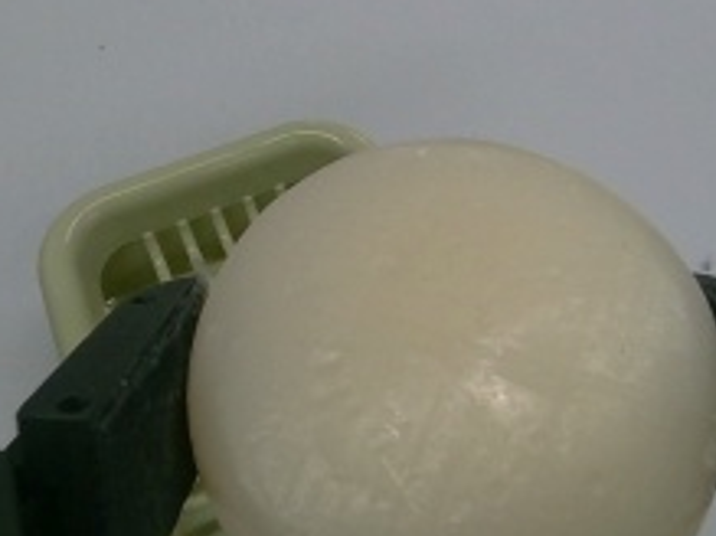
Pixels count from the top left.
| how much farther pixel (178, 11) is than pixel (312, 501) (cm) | 18 |
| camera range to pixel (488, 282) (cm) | 8 |
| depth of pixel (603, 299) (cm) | 8 |
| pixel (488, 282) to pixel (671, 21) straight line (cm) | 22 |
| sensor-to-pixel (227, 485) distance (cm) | 8 |
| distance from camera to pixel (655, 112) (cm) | 23 |
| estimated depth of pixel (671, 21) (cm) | 25 |
